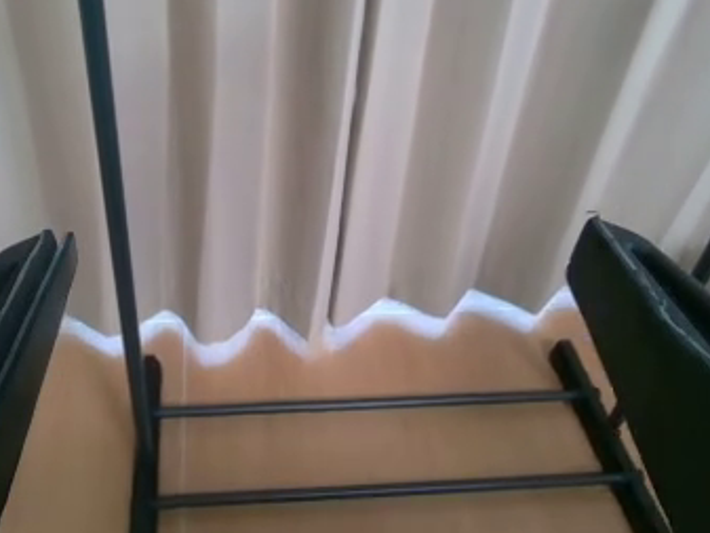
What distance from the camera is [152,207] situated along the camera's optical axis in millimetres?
1149

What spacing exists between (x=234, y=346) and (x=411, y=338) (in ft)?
1.146

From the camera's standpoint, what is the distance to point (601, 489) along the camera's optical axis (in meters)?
1.181

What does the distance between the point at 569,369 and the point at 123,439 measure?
823 millimetres

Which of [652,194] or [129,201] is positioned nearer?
[129,201]

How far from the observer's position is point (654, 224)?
1.378 metres

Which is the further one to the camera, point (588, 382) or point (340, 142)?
point (588, 382)

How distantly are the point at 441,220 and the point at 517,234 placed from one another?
0.178 meters

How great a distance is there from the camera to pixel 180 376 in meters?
1.258

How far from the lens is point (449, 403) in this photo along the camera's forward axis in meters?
1.268

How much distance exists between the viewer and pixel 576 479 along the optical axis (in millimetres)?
1170

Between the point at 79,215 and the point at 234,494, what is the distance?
523 millimetres

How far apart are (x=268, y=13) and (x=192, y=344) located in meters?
0.643

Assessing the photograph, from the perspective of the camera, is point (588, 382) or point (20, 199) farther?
point (588, 382)

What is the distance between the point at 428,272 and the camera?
1341 millimetres

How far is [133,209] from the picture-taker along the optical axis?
3.724ft

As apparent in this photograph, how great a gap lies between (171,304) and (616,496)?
840mm

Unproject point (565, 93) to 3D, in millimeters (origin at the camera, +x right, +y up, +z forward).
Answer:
(329, 276, 1157)

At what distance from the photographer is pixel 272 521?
1.064m

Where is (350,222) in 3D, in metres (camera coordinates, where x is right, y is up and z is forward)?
(-0.012, 0.076, 1.173)

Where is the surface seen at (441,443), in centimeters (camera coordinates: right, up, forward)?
(14.3, -30.2, 121.0)
